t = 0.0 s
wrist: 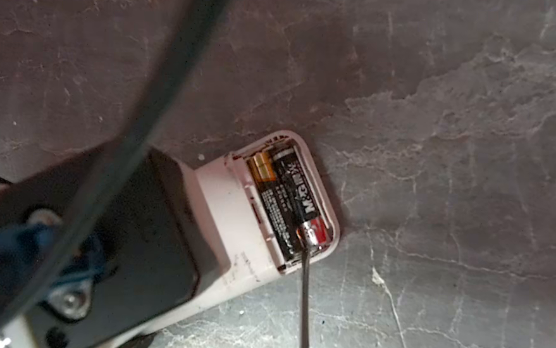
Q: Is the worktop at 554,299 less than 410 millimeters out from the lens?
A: Yes
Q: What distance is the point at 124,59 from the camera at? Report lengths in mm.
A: 212 millimeters
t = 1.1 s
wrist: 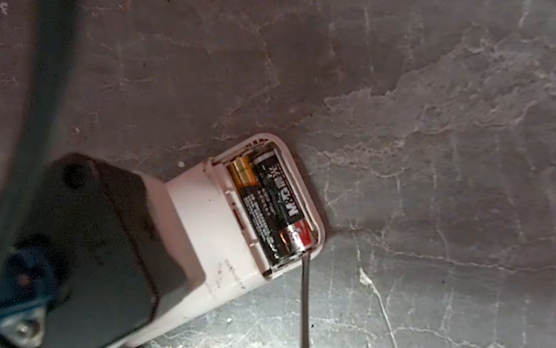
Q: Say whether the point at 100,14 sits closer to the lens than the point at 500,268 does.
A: No
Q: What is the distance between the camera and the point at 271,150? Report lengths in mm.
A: 181 millimeters
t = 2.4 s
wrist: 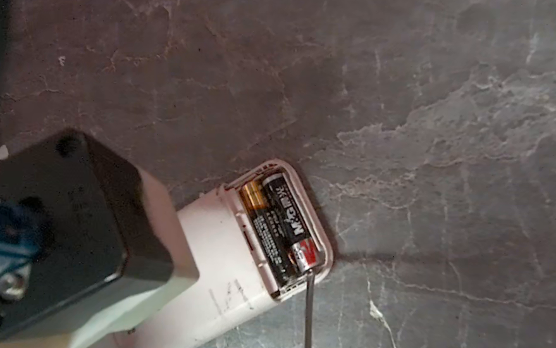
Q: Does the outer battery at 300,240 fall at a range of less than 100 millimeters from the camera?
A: No
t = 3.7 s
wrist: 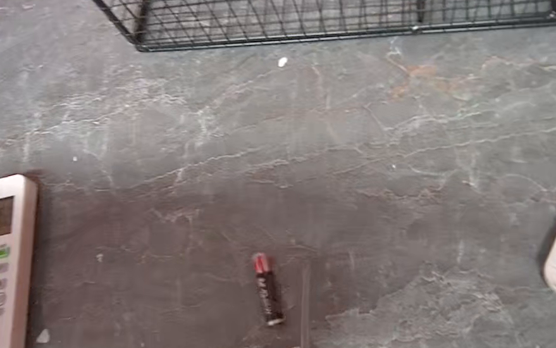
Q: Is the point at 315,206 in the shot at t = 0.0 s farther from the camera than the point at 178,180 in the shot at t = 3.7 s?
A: No
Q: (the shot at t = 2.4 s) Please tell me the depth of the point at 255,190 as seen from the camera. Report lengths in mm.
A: 187 millimeters
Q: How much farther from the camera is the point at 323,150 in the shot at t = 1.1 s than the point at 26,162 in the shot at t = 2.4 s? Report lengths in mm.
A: 98 millimeters
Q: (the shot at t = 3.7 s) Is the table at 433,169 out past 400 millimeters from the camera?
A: No
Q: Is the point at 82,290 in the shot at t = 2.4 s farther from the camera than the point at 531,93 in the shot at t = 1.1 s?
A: No
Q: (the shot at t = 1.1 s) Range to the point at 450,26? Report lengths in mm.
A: 177 millimeters
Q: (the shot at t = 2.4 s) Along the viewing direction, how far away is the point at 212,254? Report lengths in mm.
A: 184 millimeters
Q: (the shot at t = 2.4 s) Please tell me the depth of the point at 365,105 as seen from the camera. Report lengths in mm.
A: 192 millimeters
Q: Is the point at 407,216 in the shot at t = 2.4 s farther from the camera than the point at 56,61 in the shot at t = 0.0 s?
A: No
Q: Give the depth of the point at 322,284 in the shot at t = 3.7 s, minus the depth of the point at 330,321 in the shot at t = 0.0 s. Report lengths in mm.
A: 66 millimeters
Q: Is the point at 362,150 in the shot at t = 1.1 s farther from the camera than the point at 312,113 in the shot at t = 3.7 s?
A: No
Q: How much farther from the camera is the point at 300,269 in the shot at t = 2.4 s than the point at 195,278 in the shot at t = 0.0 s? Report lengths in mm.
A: 103 millimeters
